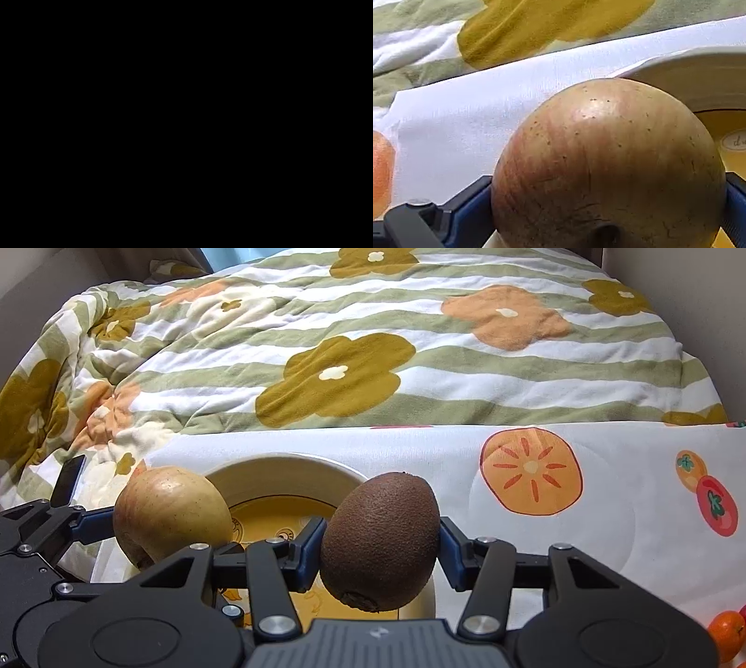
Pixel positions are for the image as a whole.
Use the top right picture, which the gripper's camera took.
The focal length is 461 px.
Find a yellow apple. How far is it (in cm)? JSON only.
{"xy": [611, 194], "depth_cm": 10.9}
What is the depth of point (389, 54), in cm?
56.3
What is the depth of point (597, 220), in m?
0.11
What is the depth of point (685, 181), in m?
0.11
